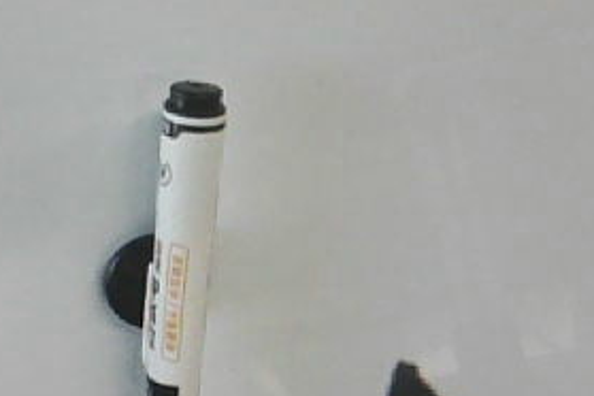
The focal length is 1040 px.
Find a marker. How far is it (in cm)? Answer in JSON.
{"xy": [194, 111], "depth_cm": 24.5}
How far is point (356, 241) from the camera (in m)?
0.294
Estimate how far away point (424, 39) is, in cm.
26.9
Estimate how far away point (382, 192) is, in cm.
28.8
